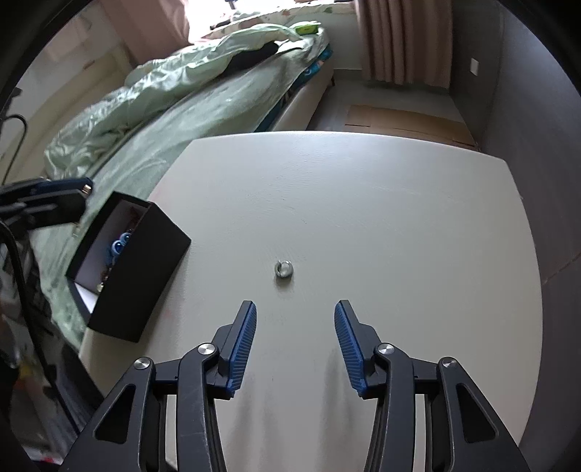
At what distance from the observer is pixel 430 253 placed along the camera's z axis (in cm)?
13.7

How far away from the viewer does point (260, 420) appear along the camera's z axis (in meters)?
0.11

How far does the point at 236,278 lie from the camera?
165 mm

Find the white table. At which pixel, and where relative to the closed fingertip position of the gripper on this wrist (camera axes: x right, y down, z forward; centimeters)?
[363,200], offset (5.6, -7.7, 4.3)

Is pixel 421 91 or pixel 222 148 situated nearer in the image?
pixel 222 148

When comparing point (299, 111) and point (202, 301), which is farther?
point (299, 111)

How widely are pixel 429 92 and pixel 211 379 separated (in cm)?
172.2

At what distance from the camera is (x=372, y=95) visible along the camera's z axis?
1056mm

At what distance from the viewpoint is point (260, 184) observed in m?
0.21

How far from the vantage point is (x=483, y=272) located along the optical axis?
4.64 inches

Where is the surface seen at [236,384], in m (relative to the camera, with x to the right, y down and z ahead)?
(-0.021, 0.049, 0.070)

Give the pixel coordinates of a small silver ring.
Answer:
(284, 269)

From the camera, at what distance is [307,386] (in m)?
0.12

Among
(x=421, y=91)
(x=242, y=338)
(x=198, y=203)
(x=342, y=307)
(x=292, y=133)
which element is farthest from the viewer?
(x=421, y=91)

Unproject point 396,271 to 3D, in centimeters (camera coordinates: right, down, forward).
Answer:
(6.9, 1.4, 13.9)

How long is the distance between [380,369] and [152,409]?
8.2 cm

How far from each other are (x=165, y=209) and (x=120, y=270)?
11.6 cm

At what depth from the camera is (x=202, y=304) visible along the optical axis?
16.1 cm

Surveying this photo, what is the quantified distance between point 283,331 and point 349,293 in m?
0.05
